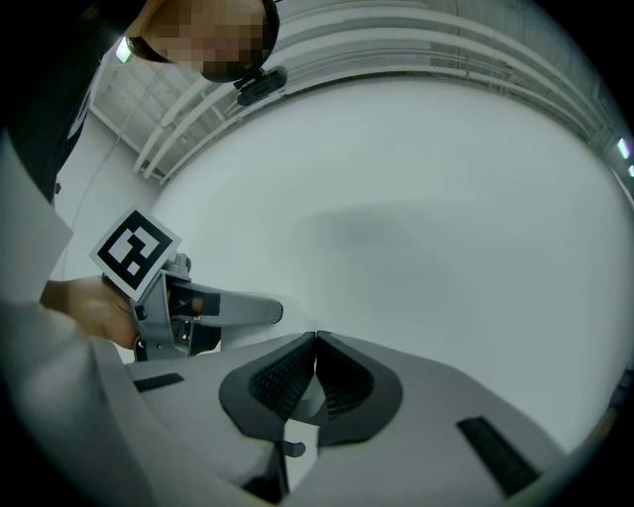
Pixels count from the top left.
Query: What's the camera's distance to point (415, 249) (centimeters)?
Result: 19.9cm, roughly.
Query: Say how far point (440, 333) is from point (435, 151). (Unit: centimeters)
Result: Best guess: 37.5cm.
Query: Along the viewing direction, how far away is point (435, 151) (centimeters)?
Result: 25.4cm, roughly.
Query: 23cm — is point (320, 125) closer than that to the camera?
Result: no
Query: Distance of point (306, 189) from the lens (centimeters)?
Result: 32.0cm or so.
